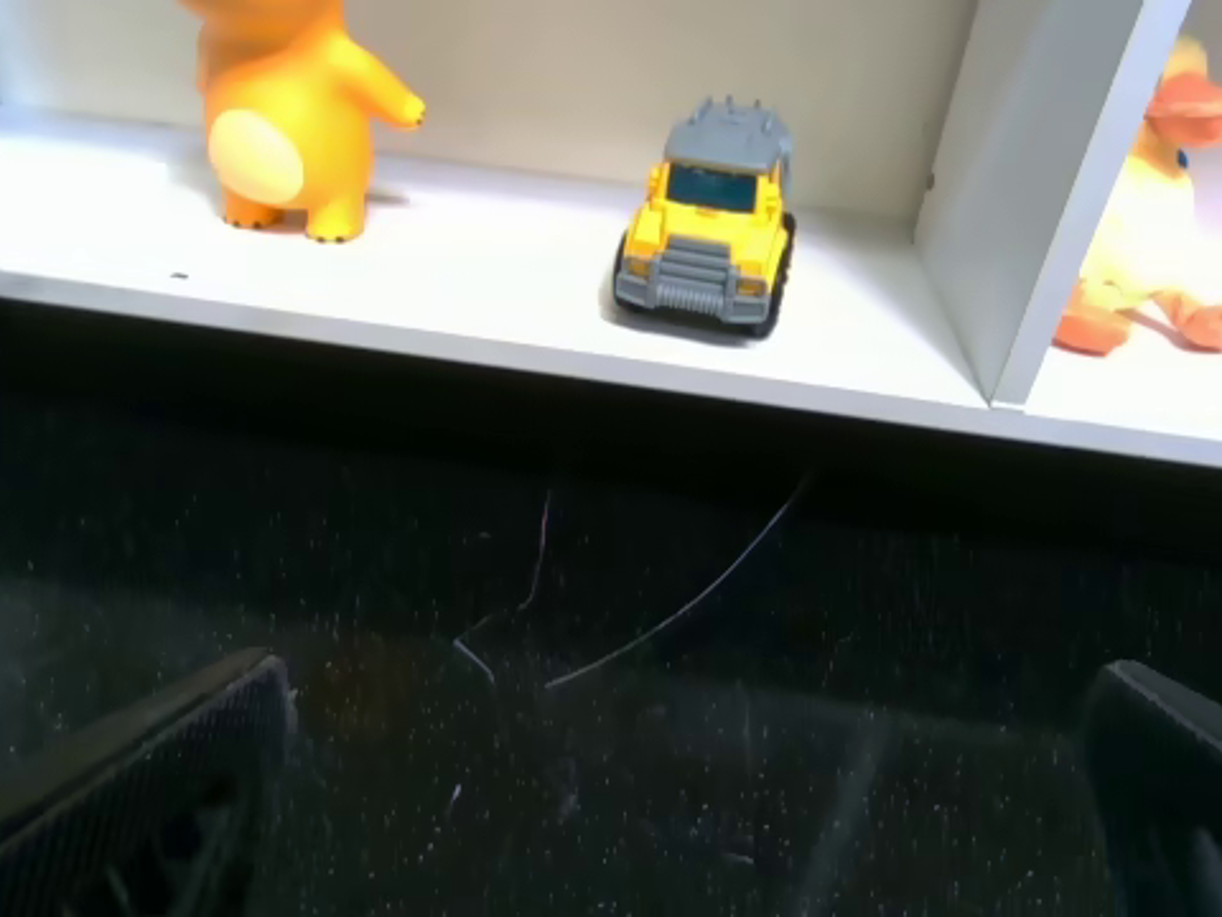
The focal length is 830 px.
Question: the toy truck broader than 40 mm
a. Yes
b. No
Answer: a. Yes

